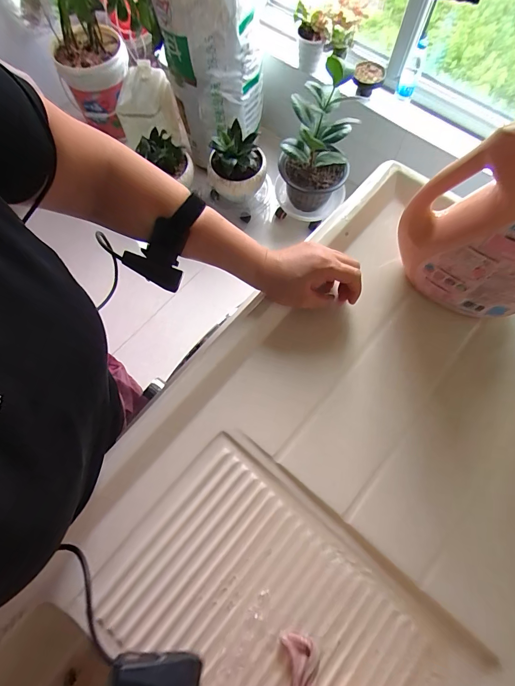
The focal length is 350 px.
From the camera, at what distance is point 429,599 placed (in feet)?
1.21

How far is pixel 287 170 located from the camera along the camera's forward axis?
1.40 metres

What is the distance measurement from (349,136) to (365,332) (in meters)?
1.13

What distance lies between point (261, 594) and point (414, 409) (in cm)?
26.8

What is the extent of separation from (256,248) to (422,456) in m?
0.32

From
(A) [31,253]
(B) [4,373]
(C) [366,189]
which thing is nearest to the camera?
(B) [4,373]

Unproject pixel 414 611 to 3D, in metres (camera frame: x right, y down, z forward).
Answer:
(0.164, 0.282, 0.371)

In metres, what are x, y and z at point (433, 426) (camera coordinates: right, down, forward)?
(0.212, 0.101, 0.424)

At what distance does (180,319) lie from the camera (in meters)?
1.44

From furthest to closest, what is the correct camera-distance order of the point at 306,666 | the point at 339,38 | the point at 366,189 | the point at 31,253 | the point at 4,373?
1. the point at 339,38
2. the point at 366,189
3. the point at 306,666
4. the point at 31,253
5. the point at 4,373

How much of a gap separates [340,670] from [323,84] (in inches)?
63.76

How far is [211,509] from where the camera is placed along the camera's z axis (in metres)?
0.40

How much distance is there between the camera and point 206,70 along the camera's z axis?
1245 mm

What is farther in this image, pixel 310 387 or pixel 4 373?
pixel 310 387

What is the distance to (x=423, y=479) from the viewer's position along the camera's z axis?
412mm

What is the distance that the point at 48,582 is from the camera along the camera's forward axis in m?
0.35

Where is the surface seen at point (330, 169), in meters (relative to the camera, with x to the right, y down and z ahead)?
(0.282, -0.669, 1.359)

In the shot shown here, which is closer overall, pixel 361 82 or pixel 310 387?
pixel 310 387

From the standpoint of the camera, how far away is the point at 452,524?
1.304 ft

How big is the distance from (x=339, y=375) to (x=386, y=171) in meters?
0.33

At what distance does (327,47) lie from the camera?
1.29 metres

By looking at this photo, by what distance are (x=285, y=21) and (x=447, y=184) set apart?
148.3 cm

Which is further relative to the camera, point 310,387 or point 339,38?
point 339,38
